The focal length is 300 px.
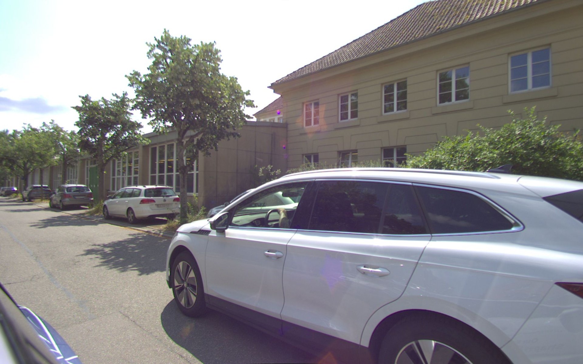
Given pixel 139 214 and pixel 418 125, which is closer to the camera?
pixel 139 214

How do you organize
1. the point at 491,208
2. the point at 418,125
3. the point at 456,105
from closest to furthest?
the point at 491,208 → the point at 456,105 → the point at 418,125

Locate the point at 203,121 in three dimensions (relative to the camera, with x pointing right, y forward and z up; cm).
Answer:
(-274, 991, 191)

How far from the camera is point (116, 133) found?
17.2 m

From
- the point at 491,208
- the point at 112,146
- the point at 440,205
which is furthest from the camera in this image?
the point at 112,146

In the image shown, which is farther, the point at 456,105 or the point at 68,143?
the point at 68,143

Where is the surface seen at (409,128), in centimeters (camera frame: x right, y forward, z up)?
(573, 1413, 240)

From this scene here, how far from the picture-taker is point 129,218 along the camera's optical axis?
11687 millimetres

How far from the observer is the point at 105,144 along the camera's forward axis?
17.5 meters

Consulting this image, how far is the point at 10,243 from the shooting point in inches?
315

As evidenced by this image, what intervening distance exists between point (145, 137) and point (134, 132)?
11.0 ft

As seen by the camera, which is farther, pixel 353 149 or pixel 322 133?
pixel 322 133

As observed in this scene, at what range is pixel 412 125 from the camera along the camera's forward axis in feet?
46.1

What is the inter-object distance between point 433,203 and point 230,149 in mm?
14993

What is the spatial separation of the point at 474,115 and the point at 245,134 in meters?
11.0

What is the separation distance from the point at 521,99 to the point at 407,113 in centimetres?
424

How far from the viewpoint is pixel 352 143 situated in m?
16.2

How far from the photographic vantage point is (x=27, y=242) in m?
8.12

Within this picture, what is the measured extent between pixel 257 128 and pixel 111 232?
973cm

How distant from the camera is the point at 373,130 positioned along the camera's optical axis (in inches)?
605

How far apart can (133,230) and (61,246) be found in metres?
2.82

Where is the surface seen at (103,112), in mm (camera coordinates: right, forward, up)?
(-9330, 15440, 3379)

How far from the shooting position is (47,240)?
27.6 feet
